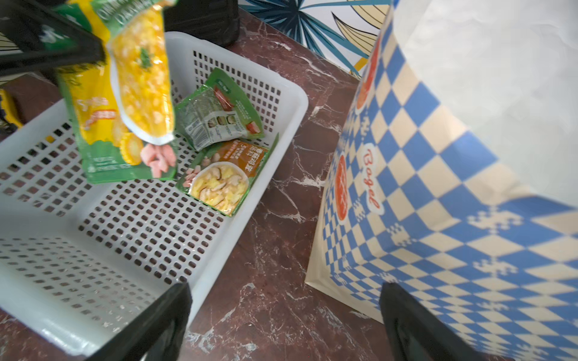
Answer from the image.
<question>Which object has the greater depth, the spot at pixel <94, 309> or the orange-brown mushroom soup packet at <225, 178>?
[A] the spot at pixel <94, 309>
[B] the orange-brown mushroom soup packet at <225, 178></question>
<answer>[B] the orange-brown mushroom soup packet at <225, 178></answer>
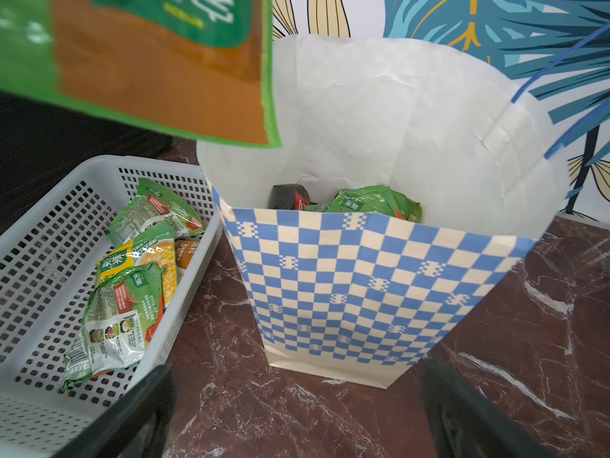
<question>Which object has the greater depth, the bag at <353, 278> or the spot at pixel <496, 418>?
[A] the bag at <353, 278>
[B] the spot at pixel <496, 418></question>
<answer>[A] the bag at <353, 278></answer>
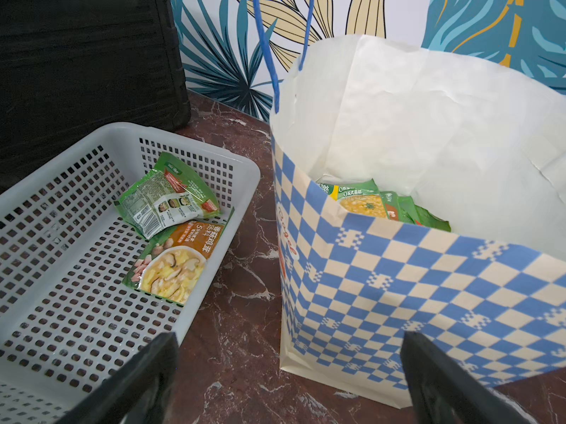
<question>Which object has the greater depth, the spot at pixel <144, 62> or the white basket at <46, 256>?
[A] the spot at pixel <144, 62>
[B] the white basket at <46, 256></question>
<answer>[A] the spot at pixel <144, 62></answer>
